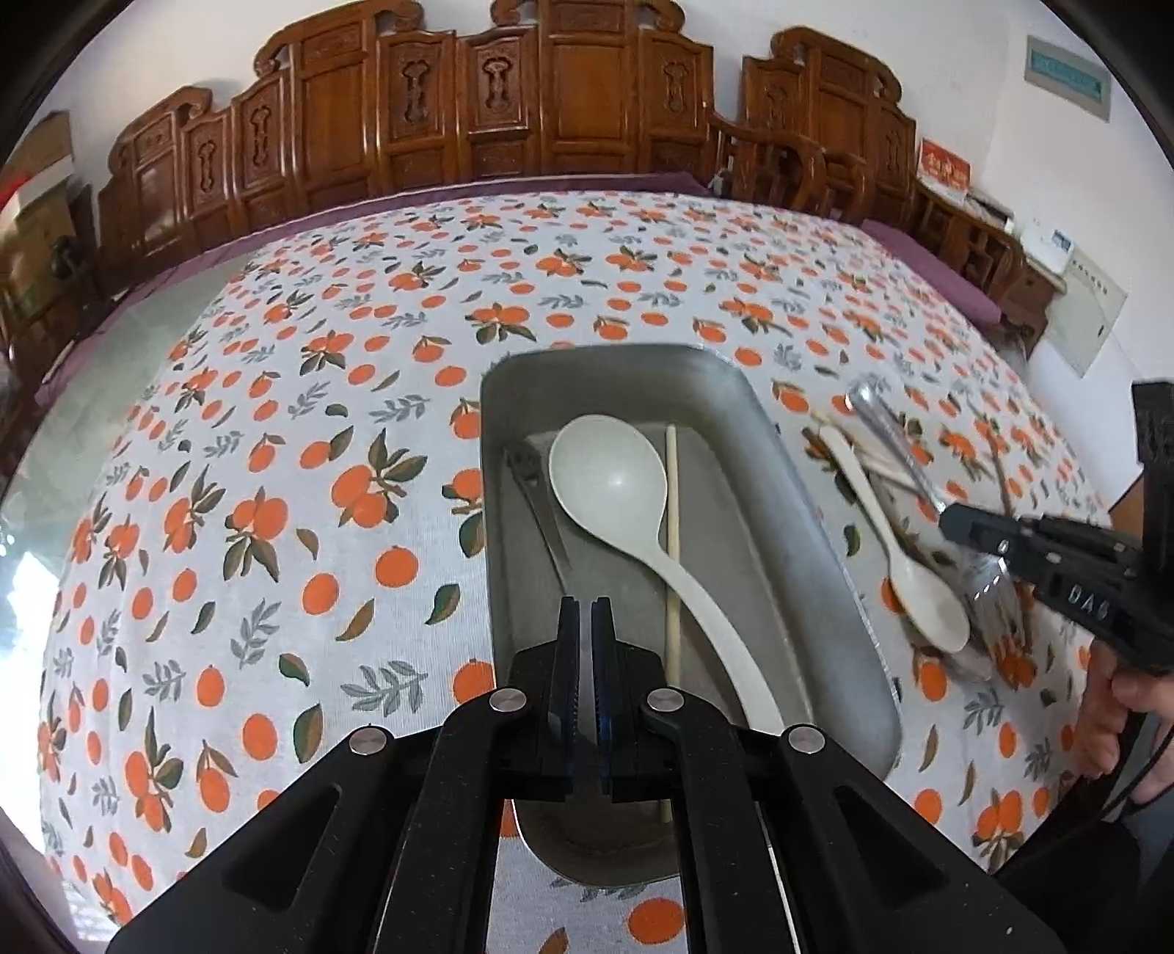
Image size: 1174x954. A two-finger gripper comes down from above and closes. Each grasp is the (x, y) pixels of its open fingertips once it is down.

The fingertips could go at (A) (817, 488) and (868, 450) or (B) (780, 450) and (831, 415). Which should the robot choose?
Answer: A

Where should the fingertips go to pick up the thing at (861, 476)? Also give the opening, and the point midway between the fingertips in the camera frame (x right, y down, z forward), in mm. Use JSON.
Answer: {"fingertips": [[821, 467], [861, 461]], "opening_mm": 36, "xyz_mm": [155, -21, 242]}

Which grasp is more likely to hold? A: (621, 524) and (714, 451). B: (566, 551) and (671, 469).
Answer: B

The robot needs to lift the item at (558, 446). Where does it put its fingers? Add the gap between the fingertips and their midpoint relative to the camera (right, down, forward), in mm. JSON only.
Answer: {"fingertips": [[621, 589], [685, 539]], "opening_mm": 40, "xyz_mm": [30, 29, 198]}

